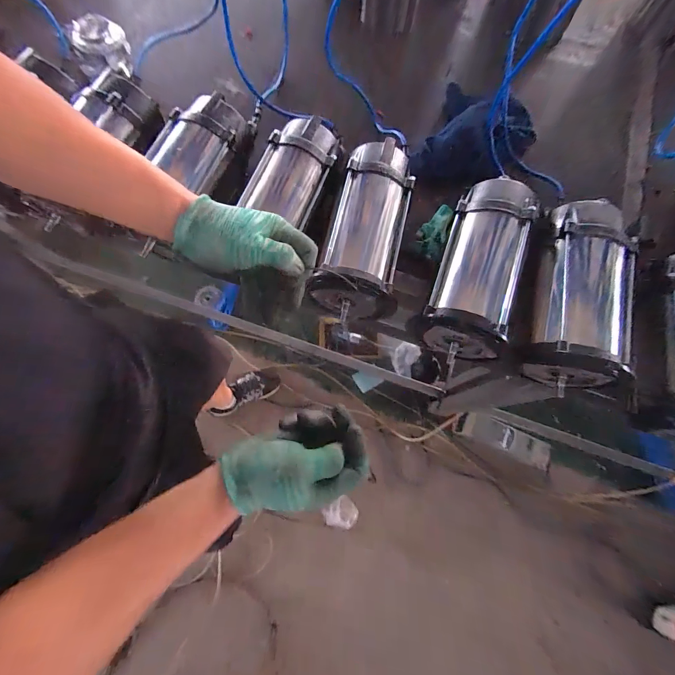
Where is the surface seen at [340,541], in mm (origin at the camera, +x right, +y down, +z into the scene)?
(9, 746, 1185)

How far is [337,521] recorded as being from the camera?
117.2 centimetres

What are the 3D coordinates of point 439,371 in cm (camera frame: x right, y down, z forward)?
(40.0, 13.1, 126.5)

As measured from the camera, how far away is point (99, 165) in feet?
0.930

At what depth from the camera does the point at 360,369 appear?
1.192m

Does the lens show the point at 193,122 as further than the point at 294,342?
No

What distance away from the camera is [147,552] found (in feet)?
0.894

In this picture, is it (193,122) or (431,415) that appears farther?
(431,415)

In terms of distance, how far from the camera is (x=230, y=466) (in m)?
0.300

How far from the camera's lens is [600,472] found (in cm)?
118.9

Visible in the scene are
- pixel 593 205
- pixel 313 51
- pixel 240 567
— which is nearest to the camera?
pixel 593 205

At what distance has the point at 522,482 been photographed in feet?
3.828

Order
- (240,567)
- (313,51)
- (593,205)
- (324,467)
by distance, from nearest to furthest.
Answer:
(324,467)
(593,205)
(313,51)
(240,567)

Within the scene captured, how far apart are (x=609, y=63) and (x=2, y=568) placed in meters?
1.169

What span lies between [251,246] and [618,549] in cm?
163.3

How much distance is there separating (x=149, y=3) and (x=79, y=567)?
118.5 centimetres

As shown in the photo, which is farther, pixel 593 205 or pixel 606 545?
pixel 606 545

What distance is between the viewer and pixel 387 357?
1.367m

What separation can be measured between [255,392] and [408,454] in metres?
0.646

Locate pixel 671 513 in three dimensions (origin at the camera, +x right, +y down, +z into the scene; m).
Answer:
(1.185, 0.623, 1.149)

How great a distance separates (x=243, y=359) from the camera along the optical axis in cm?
134.4

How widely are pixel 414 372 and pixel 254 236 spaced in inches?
43.40

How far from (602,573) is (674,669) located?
0.338m
